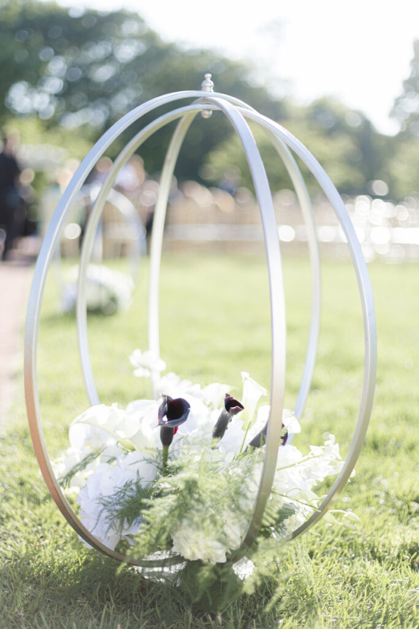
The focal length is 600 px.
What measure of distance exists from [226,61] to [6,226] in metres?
33.3

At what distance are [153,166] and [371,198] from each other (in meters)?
21.2

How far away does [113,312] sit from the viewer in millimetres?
6160

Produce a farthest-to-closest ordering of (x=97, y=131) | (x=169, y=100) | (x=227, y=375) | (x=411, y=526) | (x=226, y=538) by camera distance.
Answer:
(x=97, y=131) → (x=227, y=375) → (x=411, y=526) → (x=169, y=100) → (x=226, y=538)

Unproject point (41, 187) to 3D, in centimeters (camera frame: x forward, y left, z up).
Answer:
(1441, 404, 306)

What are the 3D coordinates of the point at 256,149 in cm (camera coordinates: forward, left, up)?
(153, -12, 42)

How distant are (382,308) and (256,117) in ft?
18.5

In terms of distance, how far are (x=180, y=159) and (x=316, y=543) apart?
39050mm

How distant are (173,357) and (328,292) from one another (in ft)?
14.4

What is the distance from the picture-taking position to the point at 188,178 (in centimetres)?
3953

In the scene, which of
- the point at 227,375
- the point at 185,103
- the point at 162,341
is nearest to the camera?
the point at 227,375

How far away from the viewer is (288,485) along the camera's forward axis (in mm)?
1688

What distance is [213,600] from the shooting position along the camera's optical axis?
1.61m

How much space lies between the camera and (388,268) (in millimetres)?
12102

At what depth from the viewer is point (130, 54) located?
38312 millimetres

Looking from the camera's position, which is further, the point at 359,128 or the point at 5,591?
the point at 359,128

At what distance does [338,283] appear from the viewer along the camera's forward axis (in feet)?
30.6

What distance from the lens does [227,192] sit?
55.8ft

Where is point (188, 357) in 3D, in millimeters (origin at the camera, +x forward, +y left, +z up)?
(4457, 155, -321)

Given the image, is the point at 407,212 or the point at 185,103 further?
the point at 185,103

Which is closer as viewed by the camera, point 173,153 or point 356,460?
point 356,460

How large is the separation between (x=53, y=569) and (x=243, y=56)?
41155 millimetres

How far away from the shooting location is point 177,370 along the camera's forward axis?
13.4ft
